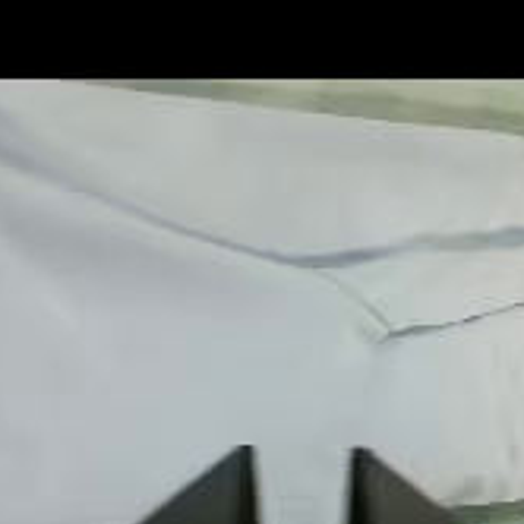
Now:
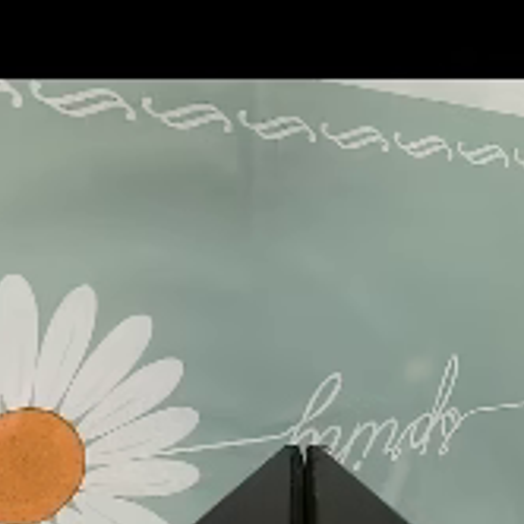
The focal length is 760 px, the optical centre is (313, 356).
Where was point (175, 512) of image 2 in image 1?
out of view
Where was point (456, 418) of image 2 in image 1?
out of view
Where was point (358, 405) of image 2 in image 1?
out of view
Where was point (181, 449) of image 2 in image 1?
out of view
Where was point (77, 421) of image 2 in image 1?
out of view
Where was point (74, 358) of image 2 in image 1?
out of view
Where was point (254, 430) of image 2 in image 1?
out of view
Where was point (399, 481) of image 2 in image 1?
out of view
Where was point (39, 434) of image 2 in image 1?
out of view
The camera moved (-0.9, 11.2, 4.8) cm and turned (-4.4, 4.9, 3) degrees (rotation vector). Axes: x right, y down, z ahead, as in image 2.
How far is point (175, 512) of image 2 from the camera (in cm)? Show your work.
Same point in image 1: out of view, so can't triangulate
Depth by eye ≈ 26.9 cm
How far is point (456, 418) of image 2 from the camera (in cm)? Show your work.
Same point in image 1: out of view, so can't triangulate
Depth by eye ≈ 34.0 cm
